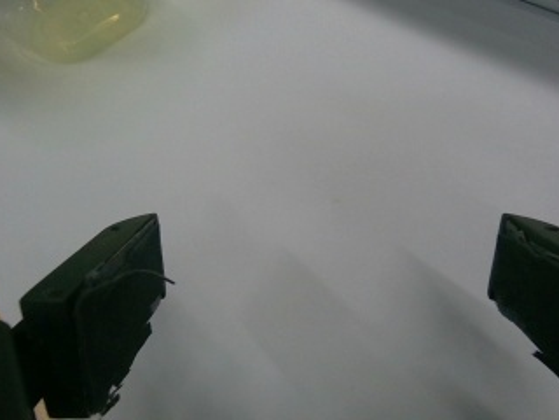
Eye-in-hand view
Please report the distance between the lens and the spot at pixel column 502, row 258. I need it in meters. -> 0.082 meters
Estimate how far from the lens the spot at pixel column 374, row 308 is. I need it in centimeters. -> 11.9 centimeters
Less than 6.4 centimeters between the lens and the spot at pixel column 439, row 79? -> no
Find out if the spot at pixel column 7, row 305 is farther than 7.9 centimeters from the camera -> yes
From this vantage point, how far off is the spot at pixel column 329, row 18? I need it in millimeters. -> 189 millimeters
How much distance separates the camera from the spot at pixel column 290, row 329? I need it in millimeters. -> 120 millimeters
